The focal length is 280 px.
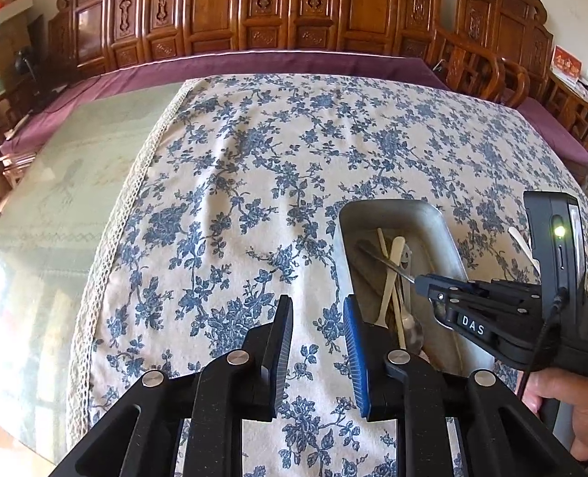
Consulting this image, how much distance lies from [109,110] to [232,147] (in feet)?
1.385

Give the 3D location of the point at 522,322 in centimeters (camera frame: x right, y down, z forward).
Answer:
(13.2, 5.1, 12.1)

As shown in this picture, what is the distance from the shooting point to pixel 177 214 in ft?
1.146

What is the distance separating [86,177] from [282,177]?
1.189ft

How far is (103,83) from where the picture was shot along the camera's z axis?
3.084ft

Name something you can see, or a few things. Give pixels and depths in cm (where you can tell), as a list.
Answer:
- tablecloth (250, 177): 39.0 cm
- carved wooden bench (273, 3): 92.0 cm
- glass-topped table (43, 195)
- tray (439, 232): 29.1 cm

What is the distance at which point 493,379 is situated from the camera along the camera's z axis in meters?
0.063

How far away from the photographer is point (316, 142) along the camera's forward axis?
0.442m

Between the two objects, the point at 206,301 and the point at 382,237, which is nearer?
the point at 206,301

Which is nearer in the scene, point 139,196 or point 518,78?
point 139,196

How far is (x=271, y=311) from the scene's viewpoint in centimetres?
27.9

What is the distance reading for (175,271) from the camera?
300mm

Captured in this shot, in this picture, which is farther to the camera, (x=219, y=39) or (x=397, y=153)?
(x=219, y=39)

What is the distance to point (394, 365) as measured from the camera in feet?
0.256

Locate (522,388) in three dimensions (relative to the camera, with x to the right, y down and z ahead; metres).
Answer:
(0.159, 0.110, 0.131)

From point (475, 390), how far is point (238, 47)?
54.49 inches

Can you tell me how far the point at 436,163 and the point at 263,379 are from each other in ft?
1.483

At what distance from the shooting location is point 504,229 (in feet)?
1.134
